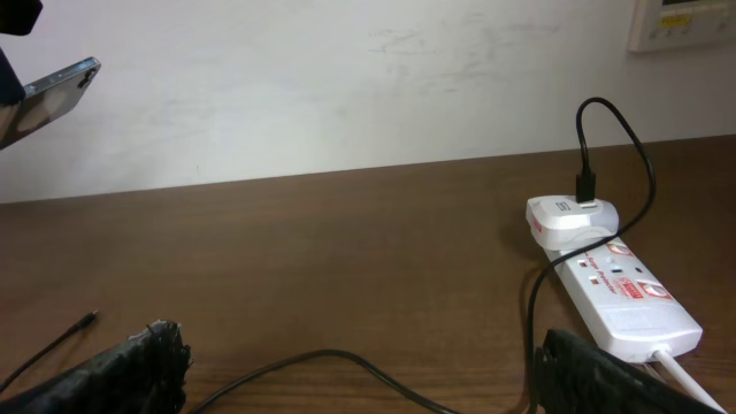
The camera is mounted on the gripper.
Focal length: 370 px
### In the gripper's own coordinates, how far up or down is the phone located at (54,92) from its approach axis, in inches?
1.4 inches up

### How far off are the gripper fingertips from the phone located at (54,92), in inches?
11.9 inches

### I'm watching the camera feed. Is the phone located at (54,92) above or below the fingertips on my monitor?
above

